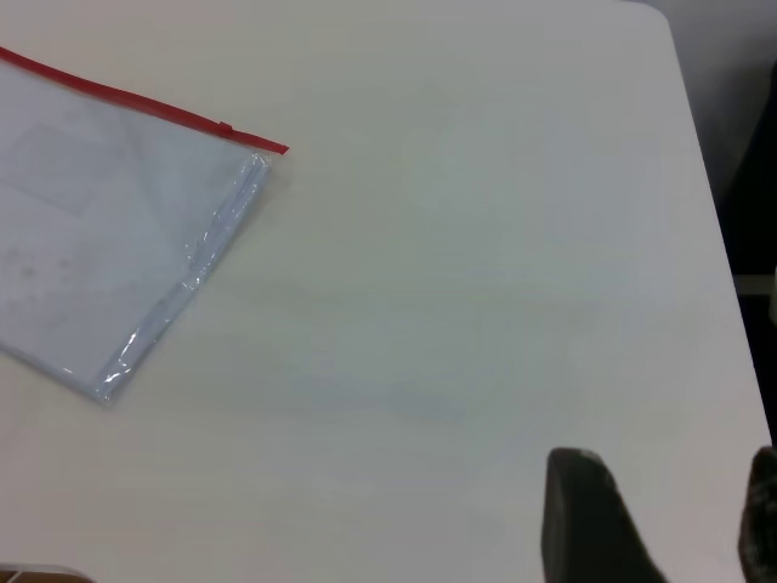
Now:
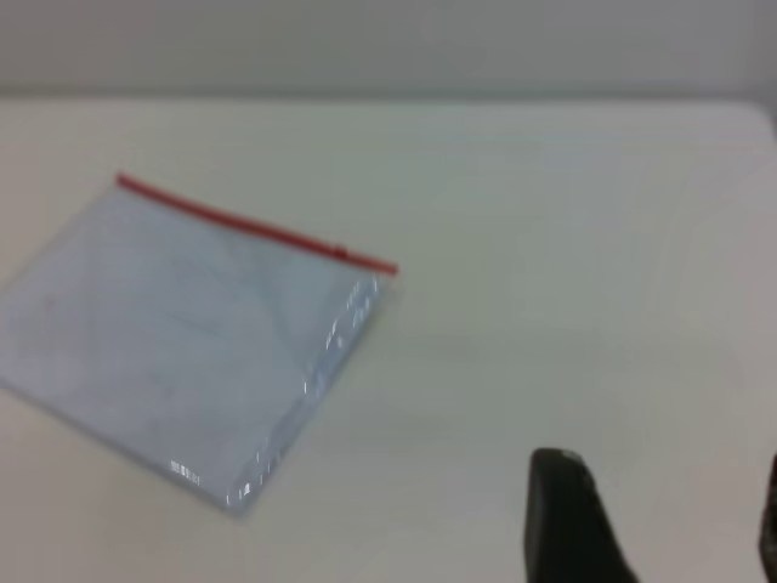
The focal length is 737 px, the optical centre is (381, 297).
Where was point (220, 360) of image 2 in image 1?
[85, 240]
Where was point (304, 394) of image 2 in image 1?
[181, 278]
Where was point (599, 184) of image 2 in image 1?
[501, 72]
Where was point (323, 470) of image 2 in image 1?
[201, 358]
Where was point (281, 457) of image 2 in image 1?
[153, 344]
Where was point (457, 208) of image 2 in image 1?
[353, 89]
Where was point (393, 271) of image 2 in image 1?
[284, 151]
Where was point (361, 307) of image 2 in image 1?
[246, 190]
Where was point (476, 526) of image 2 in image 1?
[362, 413]
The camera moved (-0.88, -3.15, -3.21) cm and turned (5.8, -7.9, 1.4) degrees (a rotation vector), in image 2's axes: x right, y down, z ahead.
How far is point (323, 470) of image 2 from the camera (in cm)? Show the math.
Same point in image 1: (201, 358)
Lens distortion: small
Without the rotation = (201, 358) rotated by (-5.8, 7.9, -1.4) degrees = (307, 435)
Shift in y = 435 − 470 = -35 px
Pixels from centre = 435 − 297 = 138 px
Depth = (focal length × move down − pixels from centre × move ahead) / shift = (737 × (-3.15) − 138 × (-3.21)) / (-35) = (-2321.55 − (-442.98)) / (-35) = -1878.57 / (-35) = 53.7 cm
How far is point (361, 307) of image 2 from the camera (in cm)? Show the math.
Same point in image 1: (246, 190)
Lens distortion: small
Without the rotation = (246, 190) rotated by (-5.8, 7.9, -1.4) degrees = (348, 269)
Shift in y = 269 − 307 = -38 px
Pixels from centre = 269 − 297 = -28 px
Depth = (focal length × move down − pixels from centre × move ahead) / shift = (737 × (-3.15) − (-28) × (-3.21)) / (-38) = (-2321.55 − 89.88) / (-38) = -2411.43 / (-38) = 63.5 cm
